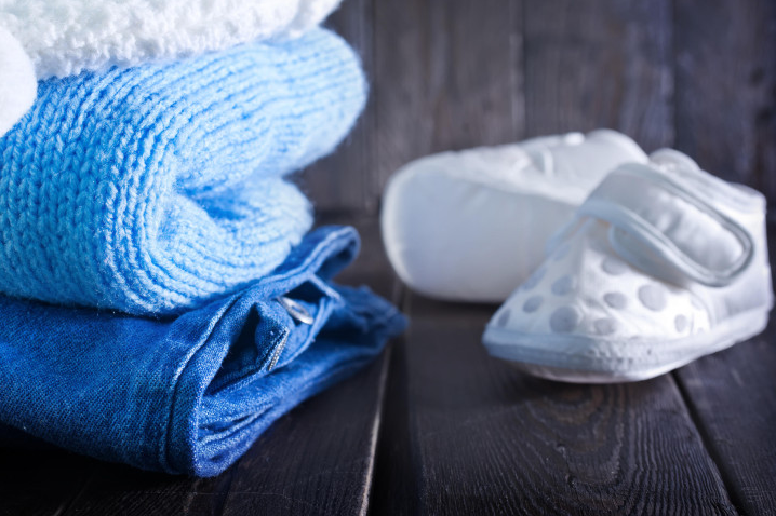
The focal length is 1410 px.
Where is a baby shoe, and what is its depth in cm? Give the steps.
Position in the image: (491, 209)
Endpoints: (391, 259), (631, 140)
Apparent size = √((631 − 391)² + (259 − 140)²) = 268 px
True size ≈ 9.6 cm
Depth = focal length × true size ÷ apparent size = 1410 × 9.6 ÷ 268 = 50.5 cm
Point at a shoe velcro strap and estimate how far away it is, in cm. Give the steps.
Position in the image: (669, 228)
Endpoints: (596, 189), (745, 267)
Apparent size = √((745 − 596)² + (267 − 189)²) = 168 px
True size ≈ 5.0 cm
Depth = focal length × true size ÷ apparent size = 1410 × 5.0 ÷ 168 = 42.0 cm
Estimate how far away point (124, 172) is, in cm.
34.7
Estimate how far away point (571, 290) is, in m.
0.412
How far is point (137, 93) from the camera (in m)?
0.358
